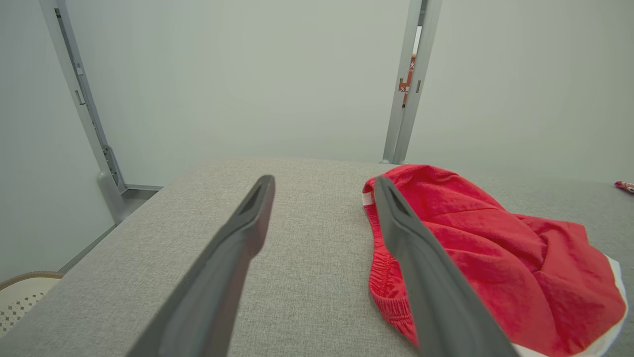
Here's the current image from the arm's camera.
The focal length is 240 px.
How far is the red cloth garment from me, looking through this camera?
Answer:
7.5 inches
